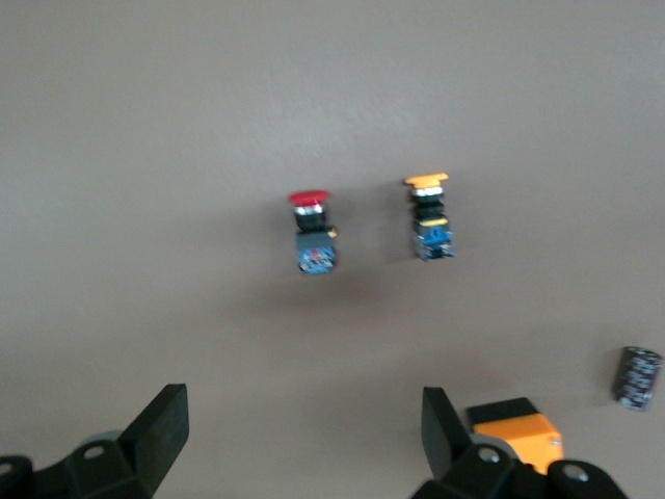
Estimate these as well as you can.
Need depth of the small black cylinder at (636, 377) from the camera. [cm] 42.0
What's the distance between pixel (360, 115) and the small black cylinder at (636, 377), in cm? 39.7
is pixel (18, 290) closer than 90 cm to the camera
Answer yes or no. yes
